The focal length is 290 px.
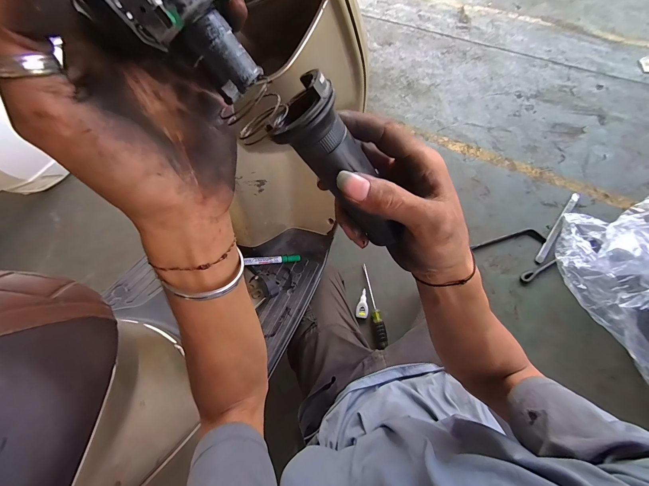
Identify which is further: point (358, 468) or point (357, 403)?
point (357, 403)

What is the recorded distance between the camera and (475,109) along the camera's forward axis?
1144mm

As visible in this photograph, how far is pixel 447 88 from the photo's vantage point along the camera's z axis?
120.3 cm

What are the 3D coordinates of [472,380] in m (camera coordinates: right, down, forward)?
(0.181, 0.169, 0.359)

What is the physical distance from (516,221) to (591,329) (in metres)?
0.360

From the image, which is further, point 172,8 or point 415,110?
point 415,110

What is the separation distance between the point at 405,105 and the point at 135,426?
1.277m

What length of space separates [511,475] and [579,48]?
163.1 cm

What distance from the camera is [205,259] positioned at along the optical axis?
7.47 inches

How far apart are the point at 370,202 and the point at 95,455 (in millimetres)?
385

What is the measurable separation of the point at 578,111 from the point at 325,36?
1.278 meters

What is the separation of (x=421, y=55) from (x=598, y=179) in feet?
2.739

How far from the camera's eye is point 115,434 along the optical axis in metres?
0.331

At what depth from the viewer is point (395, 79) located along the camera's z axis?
1241 mm

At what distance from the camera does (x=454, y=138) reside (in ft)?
3.614

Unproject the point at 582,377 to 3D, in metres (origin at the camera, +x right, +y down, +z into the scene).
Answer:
(0.692, 0.360, 0.783)

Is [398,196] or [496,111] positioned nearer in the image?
[398,196]

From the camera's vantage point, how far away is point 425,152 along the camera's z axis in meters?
0.197

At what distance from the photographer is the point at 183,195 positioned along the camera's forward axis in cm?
15.2

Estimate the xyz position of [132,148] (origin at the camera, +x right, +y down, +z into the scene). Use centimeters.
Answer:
(-8.3, -4.1, 12.6)

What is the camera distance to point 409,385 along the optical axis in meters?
0.531

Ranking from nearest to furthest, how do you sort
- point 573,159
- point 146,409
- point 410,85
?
point 146,409 → point 573,159 → point 410,85

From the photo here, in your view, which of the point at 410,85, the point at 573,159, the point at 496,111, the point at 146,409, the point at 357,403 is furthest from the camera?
the point at 410,85
